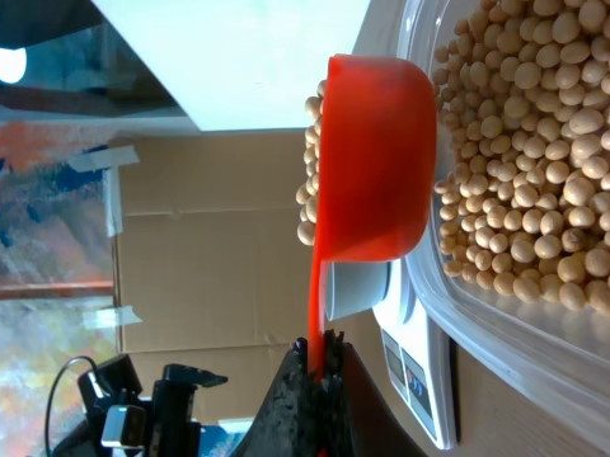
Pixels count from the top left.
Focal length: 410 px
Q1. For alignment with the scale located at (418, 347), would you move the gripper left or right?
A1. Right, as far as I can tell.

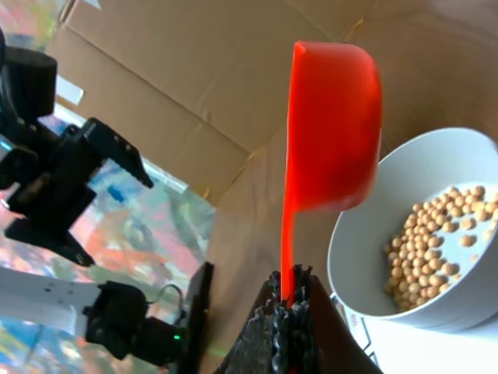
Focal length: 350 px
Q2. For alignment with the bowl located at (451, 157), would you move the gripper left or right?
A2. Right, as far as I can tell.

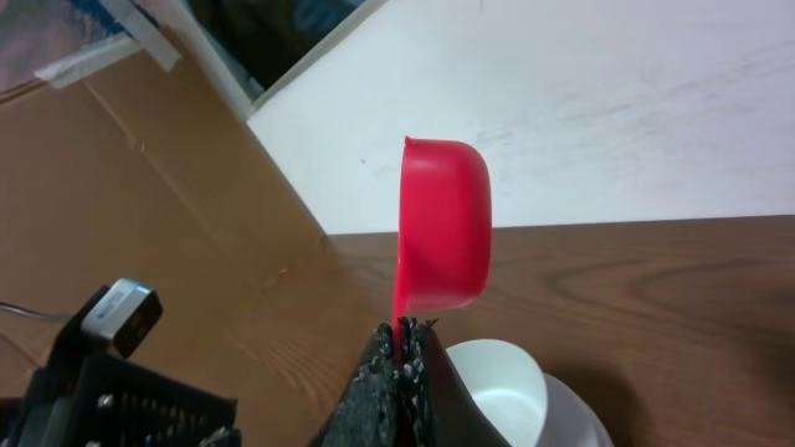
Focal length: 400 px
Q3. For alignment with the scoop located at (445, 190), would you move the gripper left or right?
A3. Right, as far as I can tell.

